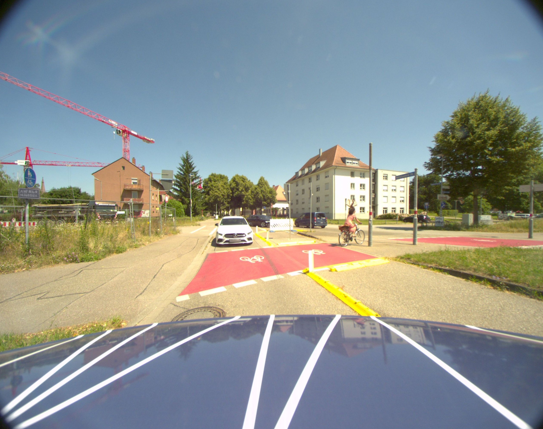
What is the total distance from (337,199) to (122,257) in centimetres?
4101

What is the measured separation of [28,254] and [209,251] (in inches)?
206

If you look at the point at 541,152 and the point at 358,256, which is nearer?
the point at 358,256

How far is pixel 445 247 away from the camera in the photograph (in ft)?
30.1

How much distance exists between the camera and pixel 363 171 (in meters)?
45.2

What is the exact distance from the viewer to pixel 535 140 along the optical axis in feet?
47.1

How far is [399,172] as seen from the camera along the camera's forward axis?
48.7m

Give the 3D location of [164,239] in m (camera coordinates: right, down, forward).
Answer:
(-6.36, 1.48, 11.56)

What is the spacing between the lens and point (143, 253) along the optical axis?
7.92 m

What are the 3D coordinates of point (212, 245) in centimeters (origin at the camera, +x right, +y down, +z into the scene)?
(-324, 167, 1067)

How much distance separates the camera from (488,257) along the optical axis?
613cm

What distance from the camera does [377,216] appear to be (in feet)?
140

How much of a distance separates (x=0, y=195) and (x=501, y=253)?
2877 inches

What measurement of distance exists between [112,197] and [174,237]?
36574 millimetres

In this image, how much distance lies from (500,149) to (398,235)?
11.9 metres

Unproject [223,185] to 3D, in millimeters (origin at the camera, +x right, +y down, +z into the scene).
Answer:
(-17326, -10513, 70111)

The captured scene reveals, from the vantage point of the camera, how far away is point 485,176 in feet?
57.7

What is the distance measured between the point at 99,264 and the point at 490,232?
24760mm

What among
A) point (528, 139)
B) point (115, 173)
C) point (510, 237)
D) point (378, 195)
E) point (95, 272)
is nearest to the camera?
point (95, 272)

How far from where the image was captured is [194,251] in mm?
8428

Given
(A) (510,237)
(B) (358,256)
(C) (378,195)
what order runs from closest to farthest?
(B) (358,256)
(A) (510,237)
(C) (378,195)
